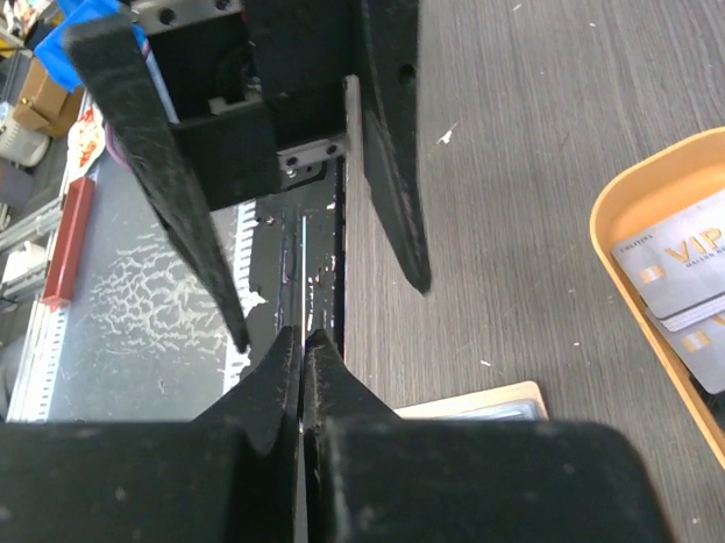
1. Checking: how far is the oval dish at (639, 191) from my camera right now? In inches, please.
12.4
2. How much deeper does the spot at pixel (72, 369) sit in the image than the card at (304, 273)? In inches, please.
6.3
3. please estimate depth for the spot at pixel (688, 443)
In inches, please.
11.0
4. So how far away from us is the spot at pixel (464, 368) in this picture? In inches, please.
14.0
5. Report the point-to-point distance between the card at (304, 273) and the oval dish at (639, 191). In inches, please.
10.6
